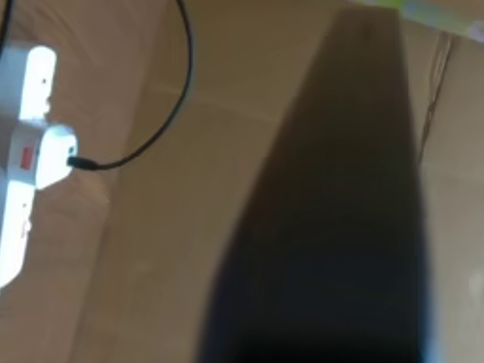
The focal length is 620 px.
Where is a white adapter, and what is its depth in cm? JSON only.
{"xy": [29, 144], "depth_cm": 47.2}
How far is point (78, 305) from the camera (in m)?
0.914
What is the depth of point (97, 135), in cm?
77.3
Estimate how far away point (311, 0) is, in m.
0.947
